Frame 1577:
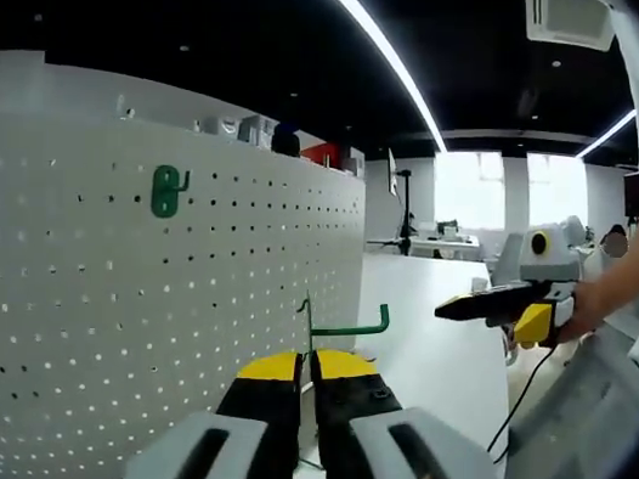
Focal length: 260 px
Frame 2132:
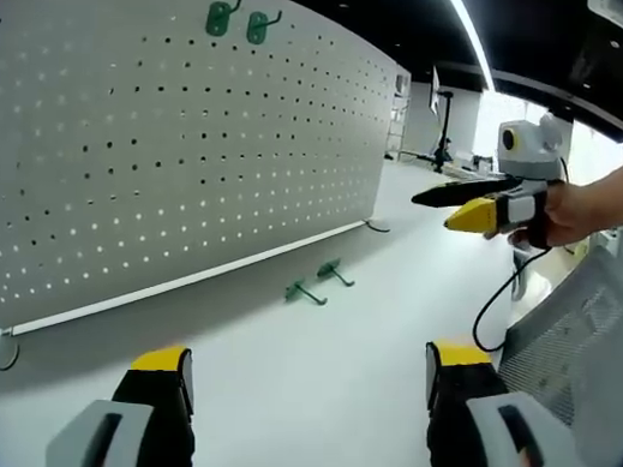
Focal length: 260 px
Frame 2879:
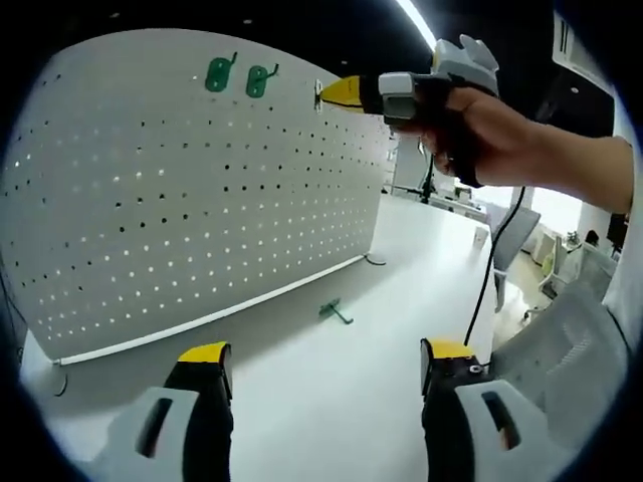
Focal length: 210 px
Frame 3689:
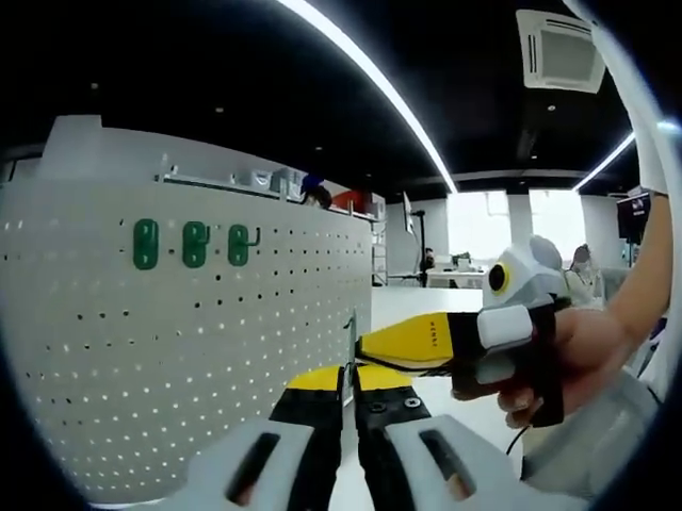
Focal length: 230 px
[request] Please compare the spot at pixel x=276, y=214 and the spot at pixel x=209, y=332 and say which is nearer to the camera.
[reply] The spot at pixel x=209, y=332.
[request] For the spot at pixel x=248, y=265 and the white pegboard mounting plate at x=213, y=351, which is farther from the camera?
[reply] The spot at pixel x=248, y=265.
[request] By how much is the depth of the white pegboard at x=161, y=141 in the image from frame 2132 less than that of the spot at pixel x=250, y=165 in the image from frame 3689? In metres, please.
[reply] 2.65 m.
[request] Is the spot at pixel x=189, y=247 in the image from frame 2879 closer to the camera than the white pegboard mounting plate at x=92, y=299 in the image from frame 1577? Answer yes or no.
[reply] No.
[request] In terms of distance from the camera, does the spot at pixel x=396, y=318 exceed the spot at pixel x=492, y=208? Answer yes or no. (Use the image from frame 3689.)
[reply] No.
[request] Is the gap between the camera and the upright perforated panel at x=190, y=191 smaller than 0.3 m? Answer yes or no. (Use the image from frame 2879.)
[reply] Yes.
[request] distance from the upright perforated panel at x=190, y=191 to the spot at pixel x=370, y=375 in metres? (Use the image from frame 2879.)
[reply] Approximately 0.29 m.
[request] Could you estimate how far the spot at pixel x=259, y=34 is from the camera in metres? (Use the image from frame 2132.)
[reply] Approximately 0.22 m.
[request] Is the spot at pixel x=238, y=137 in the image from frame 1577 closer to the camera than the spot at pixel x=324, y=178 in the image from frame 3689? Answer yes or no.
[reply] Yes.
